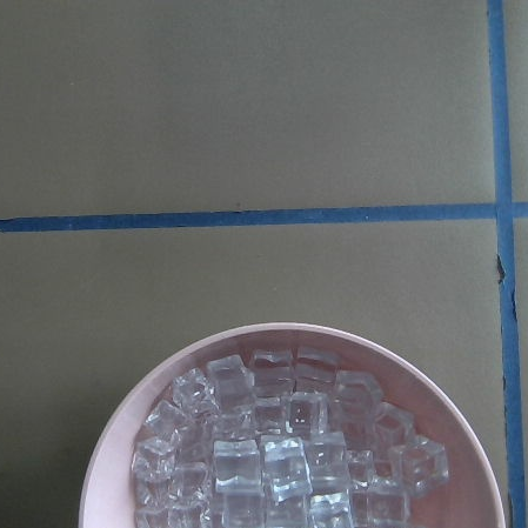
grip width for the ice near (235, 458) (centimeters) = 2.5
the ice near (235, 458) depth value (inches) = 11.8
